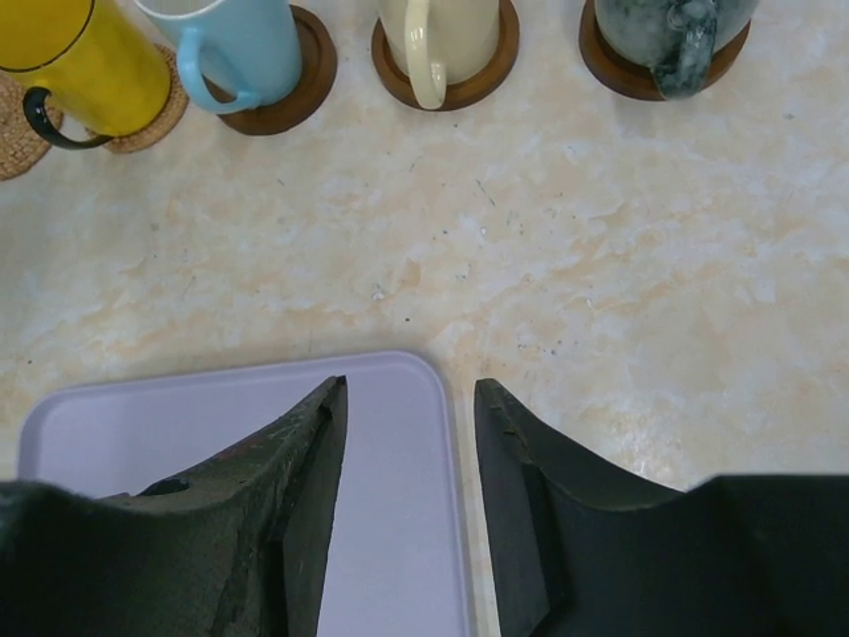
fingertips—the bare woven tan coaster seen at (173, 112) distance?
=> About 0.376 m.
From the wrist camera view, how far is the yellow cup from the fingertips?
=> About 0.344 m straight-line.
